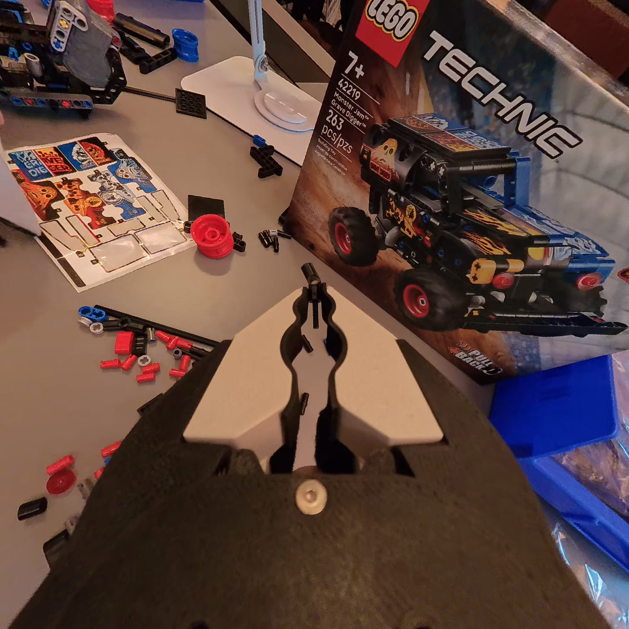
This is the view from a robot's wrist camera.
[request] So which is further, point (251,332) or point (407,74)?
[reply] point (407,74)
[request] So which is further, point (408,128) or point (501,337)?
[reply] point (501,337)
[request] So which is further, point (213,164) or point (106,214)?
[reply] point (213,164)
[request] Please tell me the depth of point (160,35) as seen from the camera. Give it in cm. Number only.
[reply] 33.6
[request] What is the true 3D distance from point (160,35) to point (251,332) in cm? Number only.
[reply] 46.6
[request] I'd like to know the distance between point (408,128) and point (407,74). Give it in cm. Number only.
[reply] 2.5
